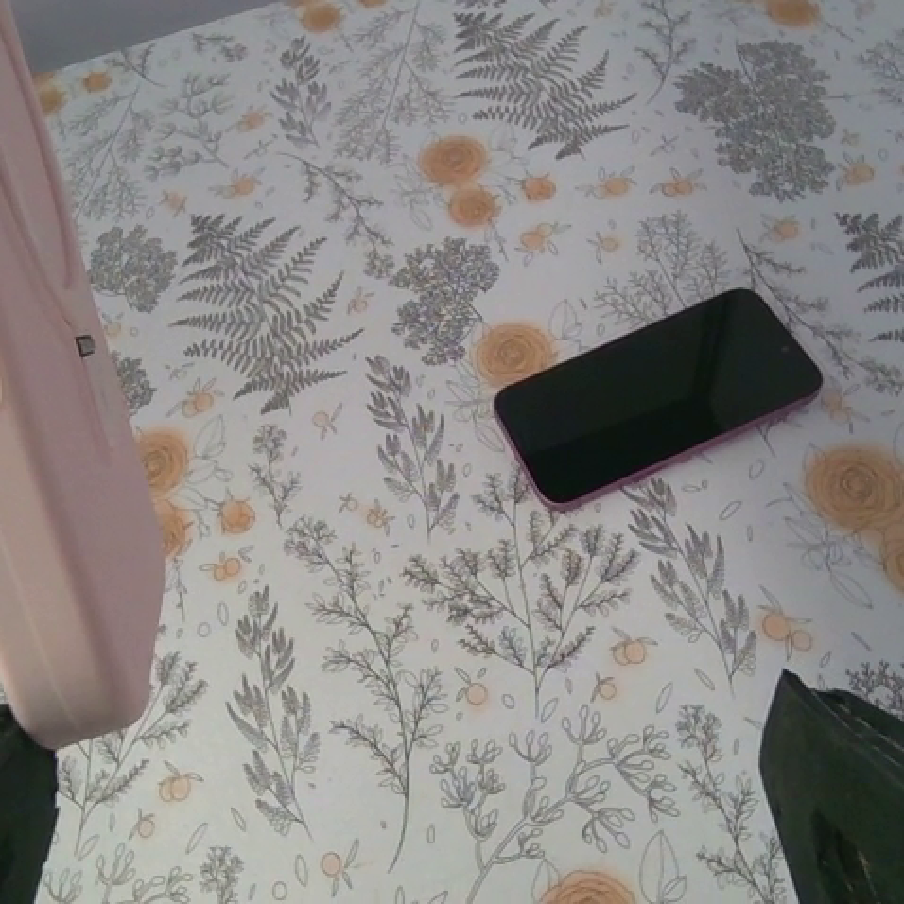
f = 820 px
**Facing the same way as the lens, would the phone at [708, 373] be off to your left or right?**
right

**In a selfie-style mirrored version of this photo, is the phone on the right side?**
no

